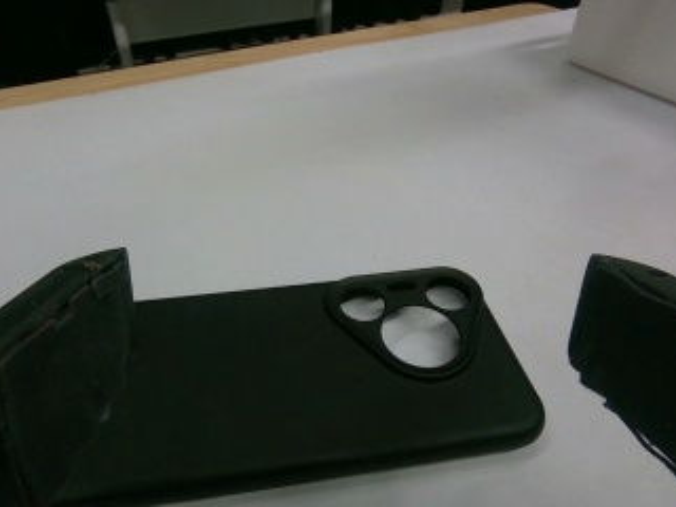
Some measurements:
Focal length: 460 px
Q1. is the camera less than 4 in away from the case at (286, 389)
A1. No

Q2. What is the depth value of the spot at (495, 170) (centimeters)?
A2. 28.3 cm

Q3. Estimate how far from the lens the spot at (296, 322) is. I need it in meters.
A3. 0.175 m

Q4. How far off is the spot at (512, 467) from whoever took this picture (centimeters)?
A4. 14.9 cm

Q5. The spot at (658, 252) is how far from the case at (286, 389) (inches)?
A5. 7.8 in

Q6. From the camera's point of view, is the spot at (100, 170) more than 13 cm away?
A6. Yes

